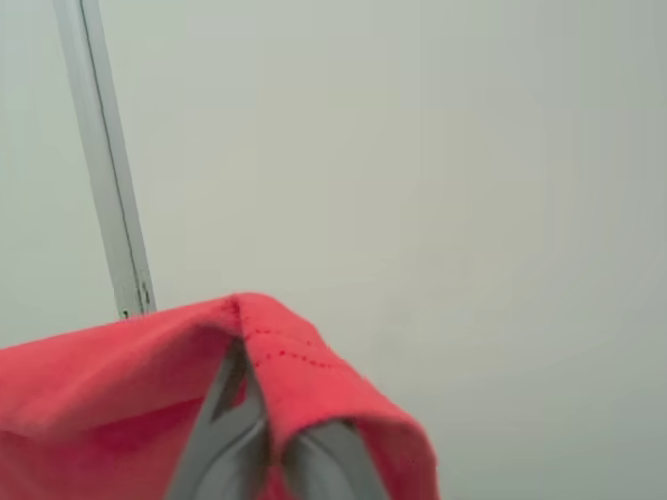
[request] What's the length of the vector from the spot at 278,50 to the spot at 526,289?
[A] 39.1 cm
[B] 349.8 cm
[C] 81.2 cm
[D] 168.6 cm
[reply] [A] 39.1 cm
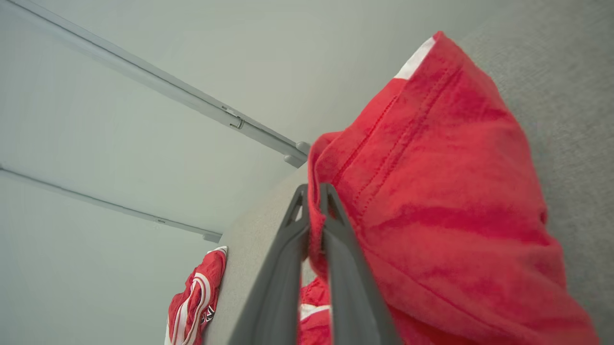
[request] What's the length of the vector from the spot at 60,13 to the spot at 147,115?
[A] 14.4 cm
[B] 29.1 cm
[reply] [B] 29.1 cm
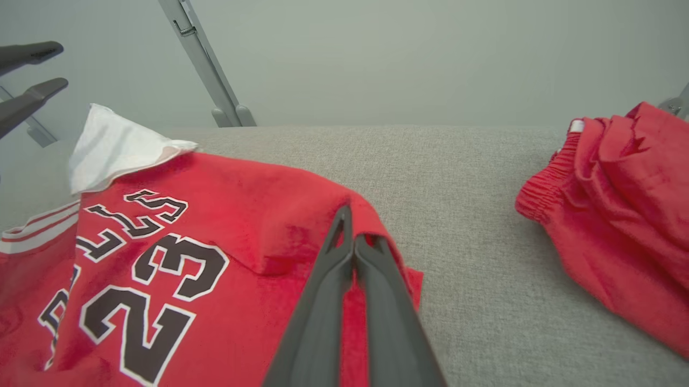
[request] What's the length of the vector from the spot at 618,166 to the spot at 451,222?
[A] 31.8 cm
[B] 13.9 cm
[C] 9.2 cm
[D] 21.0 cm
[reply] [C] 9.2 cm
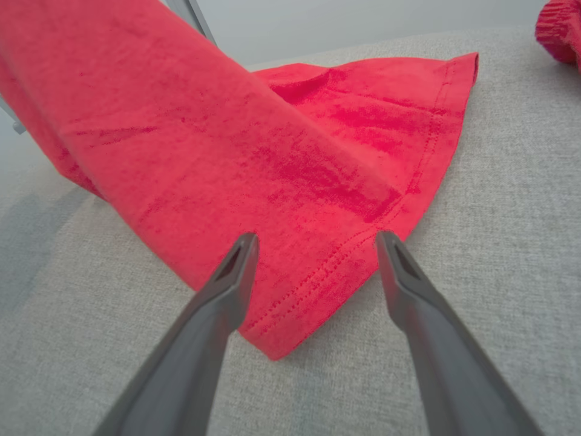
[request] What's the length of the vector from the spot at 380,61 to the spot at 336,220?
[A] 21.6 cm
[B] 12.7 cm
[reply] [B] 12.7 cm
